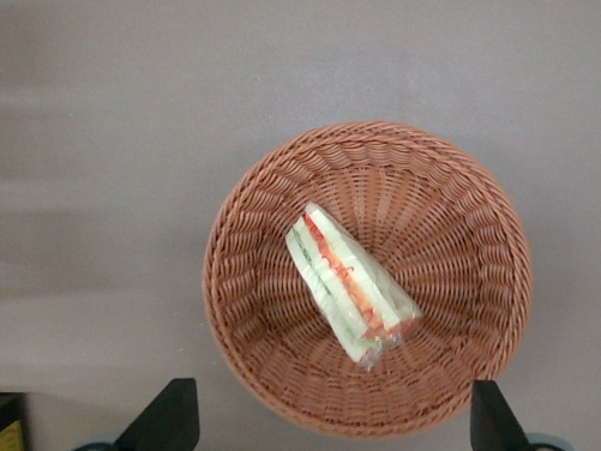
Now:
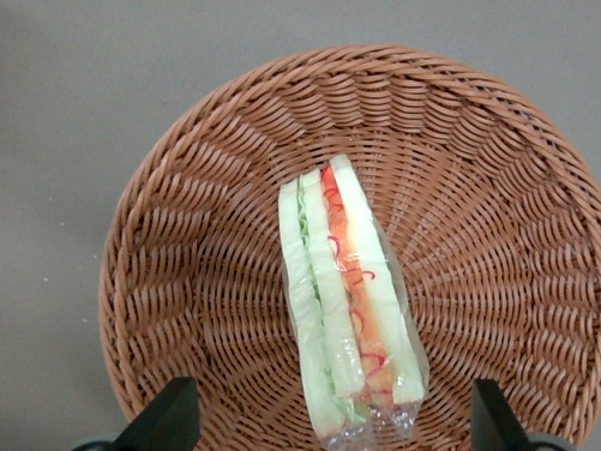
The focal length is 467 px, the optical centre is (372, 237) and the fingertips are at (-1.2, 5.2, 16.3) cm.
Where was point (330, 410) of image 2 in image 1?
[356, 347]
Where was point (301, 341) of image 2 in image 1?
[329, 319]
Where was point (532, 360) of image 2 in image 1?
[482, 305]
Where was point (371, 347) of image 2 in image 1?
[364, 307]
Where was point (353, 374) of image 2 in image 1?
[359, 324]
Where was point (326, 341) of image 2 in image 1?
[341, 314]
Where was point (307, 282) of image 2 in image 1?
[321, 287]
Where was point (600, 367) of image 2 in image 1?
[517, 305]
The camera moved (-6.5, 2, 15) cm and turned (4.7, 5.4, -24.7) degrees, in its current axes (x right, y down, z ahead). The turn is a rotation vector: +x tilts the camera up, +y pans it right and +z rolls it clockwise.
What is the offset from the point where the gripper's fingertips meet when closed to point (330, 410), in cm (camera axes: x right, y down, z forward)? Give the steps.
Same point in image 1: (356, 347)
Lens distortion: small
Corrected for the turn = (356, 347) rotated by (-4.7, -5.4, 24.7) degrees = (258, 362)
Shift in x = 258 - 330 = -72 px
Pixels from centre = 258 - 372 = -114 px
Depth = (focal length * move right - pixels from centre * move ahead) / shift = (467 * (-6.5) - (-114) * 15) / (-72) = (-3035.5 - (-1710)) / (-72) = -1325.5 / (-72) = 18.4 cm
Right of the camera = (x - centre x) * depth / focal length = (330 - 372) * 18.4 / 467 = -1.7 cm
Down from the camera = (y - centre y) * depth / focal length = (410 - 237) * 18.4 / 467 = 6.8 cm
Offset = (right, down, depth) - fingertips = (-1.7, 6.8, 18.4) - (-1.2, 5.2, 16.3) = (-0.5, 1.6, 2.1) cm
Is that point where the fingertips would close? no
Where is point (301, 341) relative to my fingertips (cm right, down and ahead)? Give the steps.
Same point in image 1: (329, 319)
Lens distortion: small
Corrected for the turn = (329, 319) rotated by (-4.7, -5.4, 24.7) degrees = (245, 324)
Shift in x = 245 - 301 = -56 px
Pixels from centre = 245 - 372 = -127 px
Depth = (focal length * move right - pixels from centre * move ahead) / shift = (467 * (-6.5) - (-127) * 15) / (-56) = (-3035.5 - (-1905)) / (-56) = -1130.5 / (-56) = 20.2 cm
Right of the camera = (x - centre x) * depth / focal length = (301 - 372) * 20.2 / 467 = -3.1 cm
Down from the camera = (y - centre y) * depth / focal length = (341 - 237) * 20.2 / 467 = 4.5 cm
Offset = (right, down, depth) - fingertips = (-3.1, 4.5, 20.2) - (-1.2, 5.2, 16.3) = (-1.9, -0.7, 3.9) cm
Is that point where the fingertips would close? no
